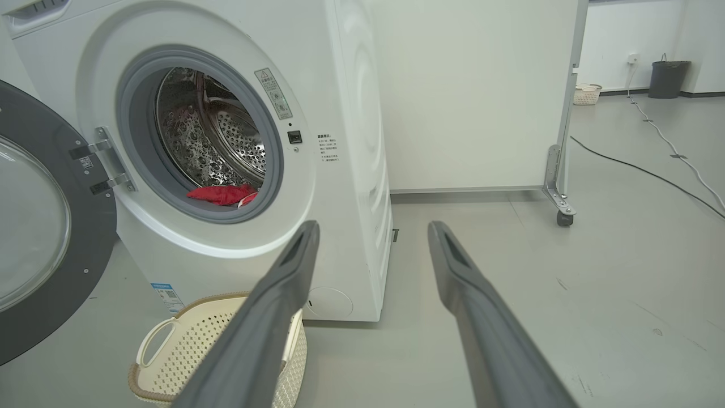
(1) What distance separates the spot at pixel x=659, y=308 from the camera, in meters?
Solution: Roughly 0.624 meters from the viewpoint.
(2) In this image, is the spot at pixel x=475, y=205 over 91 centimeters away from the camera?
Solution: yes
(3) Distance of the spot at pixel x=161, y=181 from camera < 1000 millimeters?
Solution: yes
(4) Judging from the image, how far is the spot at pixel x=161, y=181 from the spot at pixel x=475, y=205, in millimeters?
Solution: About 1082 millimeters.
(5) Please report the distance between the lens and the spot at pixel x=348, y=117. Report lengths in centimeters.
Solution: It's roughly 44.7 centimeters from the lens.
